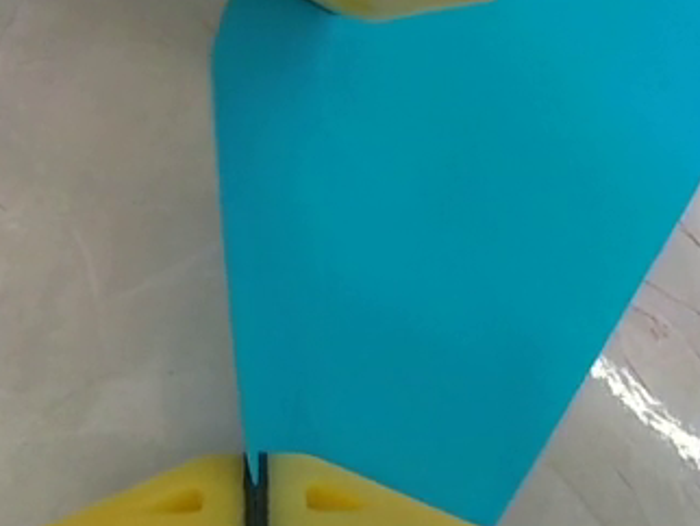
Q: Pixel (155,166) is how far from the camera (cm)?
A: 11.7 cm
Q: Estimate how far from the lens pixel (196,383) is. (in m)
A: 0.111 m
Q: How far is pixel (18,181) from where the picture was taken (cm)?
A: 11.0 cm
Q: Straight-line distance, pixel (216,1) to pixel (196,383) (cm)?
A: 5.8 cm
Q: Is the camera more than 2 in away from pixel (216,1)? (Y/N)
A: Y
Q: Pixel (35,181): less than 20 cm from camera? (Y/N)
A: Y
